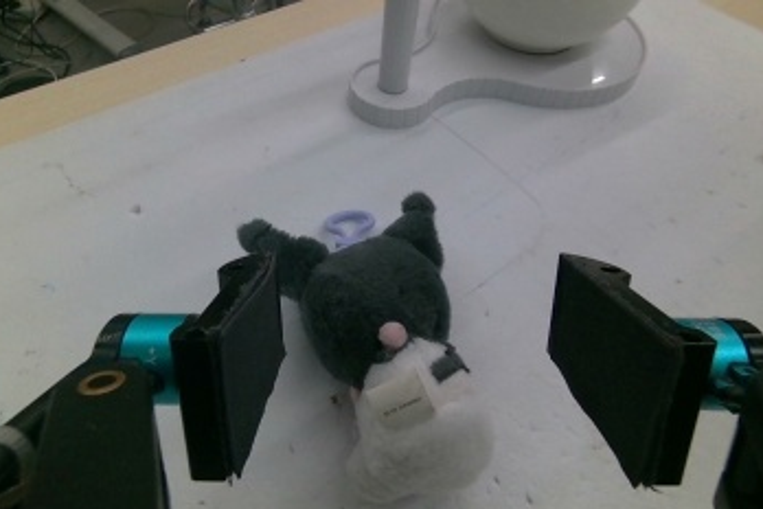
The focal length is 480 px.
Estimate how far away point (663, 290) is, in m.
0.252
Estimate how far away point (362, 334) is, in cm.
17.4
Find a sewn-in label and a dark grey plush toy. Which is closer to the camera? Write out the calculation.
Sewn-in label: at (397, 400), depth ≈ 14.9 cm
Dark grey plush toy: at (365, 286), depth ≈ 18.0 cm
Comparison: 14.9 < 18.0
Closer to the camera: sewn-in label
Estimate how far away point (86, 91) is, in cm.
33.8
